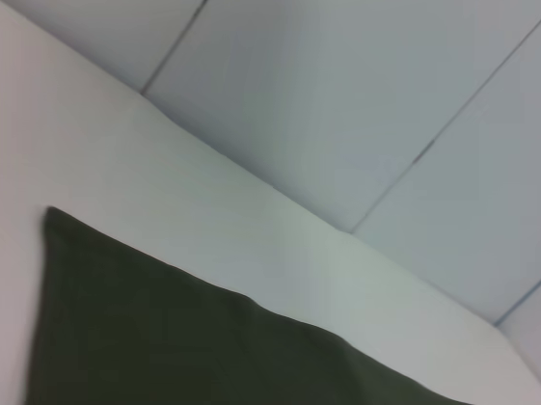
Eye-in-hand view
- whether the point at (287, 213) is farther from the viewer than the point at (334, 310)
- Yes
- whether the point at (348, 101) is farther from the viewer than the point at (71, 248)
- Yes
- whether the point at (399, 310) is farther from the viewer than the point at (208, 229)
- Yes
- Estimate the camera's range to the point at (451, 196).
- 91.7cm
